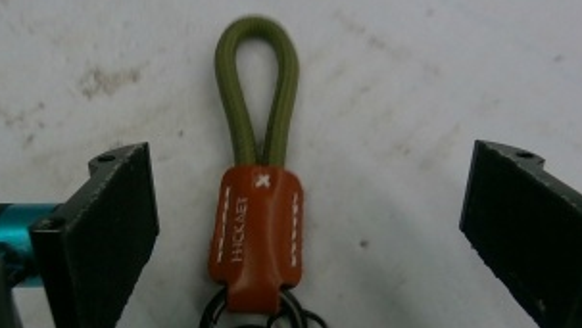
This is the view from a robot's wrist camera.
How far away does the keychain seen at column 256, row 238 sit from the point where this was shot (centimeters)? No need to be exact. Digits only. 10
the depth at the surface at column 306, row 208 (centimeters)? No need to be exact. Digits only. 12
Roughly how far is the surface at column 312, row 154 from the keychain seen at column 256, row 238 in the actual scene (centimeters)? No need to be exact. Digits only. 4
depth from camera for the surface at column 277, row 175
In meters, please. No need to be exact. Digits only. 0.11
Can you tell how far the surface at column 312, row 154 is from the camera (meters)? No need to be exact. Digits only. 0.13
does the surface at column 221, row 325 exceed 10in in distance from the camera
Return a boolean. false
